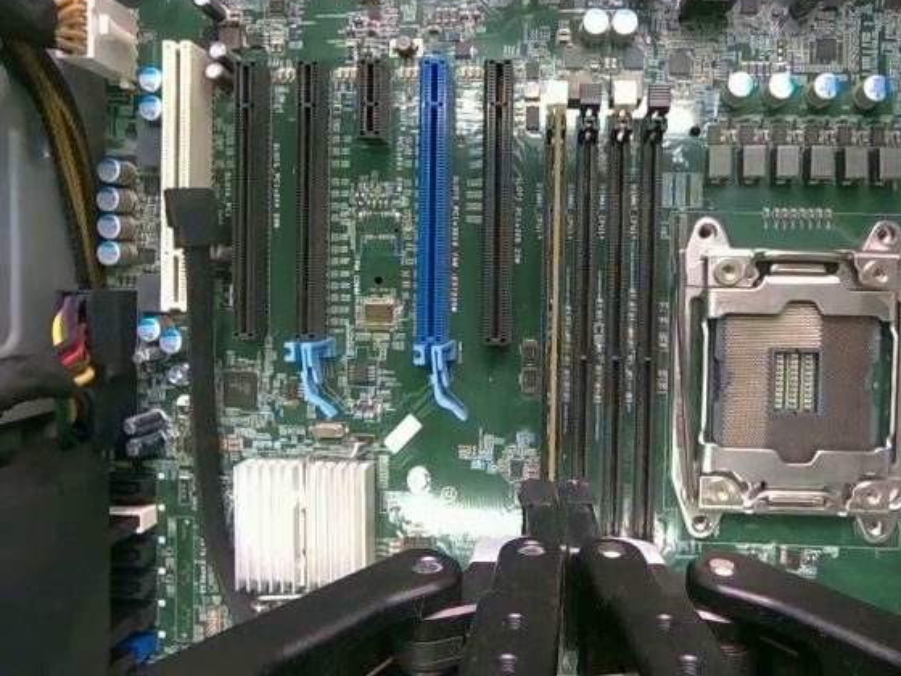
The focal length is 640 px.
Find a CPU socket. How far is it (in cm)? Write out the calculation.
Pixel: (795, 342)
Edges: (793, 514), (797, 252)
Size in the image = √((797 - 793)² + (514 - 252)²) = 262 px
Physical size ≈ 8.3 cm
Distance from the camera = focal length · physical size / size in the image = 640 · 8.3 / 262 = 20.3 cm
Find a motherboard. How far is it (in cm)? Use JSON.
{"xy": [581, 197], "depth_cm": 20.3}
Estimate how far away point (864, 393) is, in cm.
19.9
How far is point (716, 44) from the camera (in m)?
0.202
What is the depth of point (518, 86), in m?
0.206
